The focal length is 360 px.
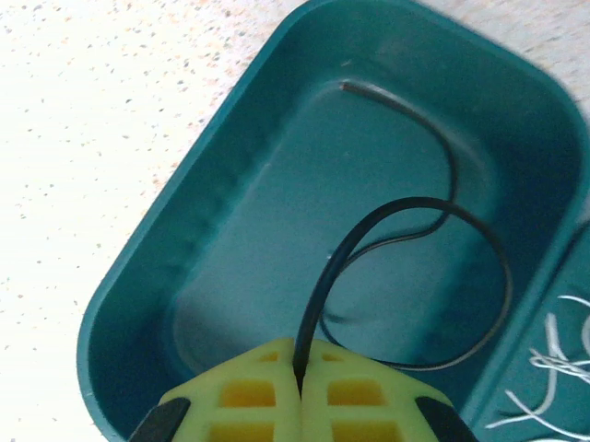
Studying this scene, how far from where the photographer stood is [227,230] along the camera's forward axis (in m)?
0.221

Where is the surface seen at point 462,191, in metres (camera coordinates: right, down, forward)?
(0.103, -0.021, 0.224)

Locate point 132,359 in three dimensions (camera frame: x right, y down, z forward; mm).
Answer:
(-83, 69, 182)

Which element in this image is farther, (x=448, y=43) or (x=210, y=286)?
(x=210, y=286)

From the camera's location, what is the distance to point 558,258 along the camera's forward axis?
15.6cm

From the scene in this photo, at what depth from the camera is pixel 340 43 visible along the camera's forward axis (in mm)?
203

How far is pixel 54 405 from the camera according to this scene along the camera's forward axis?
0.214 meters

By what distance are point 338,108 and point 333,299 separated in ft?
0.397

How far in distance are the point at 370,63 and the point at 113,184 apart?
178 mm

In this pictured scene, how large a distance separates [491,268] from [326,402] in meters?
0.159

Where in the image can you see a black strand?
(442, 216)

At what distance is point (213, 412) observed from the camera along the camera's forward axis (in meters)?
0.059

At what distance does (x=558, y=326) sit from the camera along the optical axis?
0.692ft

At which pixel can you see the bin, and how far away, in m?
[139,277], 0.173 m

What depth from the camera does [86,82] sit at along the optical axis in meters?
0.242

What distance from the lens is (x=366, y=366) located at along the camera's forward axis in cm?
7.4

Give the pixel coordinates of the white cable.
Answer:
(552, 362)

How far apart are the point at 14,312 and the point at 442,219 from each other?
0.271 m

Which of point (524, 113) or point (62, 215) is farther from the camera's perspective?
point (62, 215)

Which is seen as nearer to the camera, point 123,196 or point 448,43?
point 448,43
